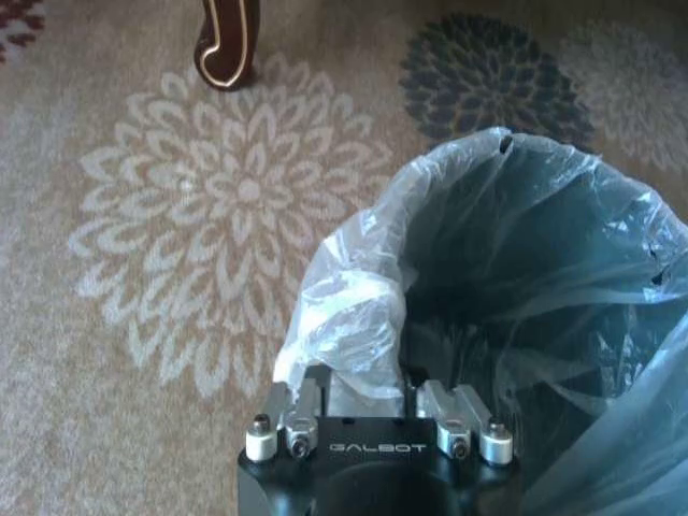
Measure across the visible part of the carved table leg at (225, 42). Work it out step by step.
Actual span: about 9.3 cm
Edges: (199, 39), (255, 47)
Span in pixels = sqrt((255 - 199)^2 + (47 - 39)^2) = 57 px
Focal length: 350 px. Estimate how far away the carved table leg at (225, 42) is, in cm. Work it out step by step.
Depth = focal length * actual span / span in pixels = 350 * 9.3 / 57 = 57.1 cm
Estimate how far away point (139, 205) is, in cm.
51.2
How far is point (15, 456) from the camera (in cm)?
38.0
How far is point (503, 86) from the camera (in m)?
0.716
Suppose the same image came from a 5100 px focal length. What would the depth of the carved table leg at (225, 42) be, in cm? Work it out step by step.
Depth = focal length * actual span / span in pixels = 5100 * 9.3 / 57 = 832.1 cm
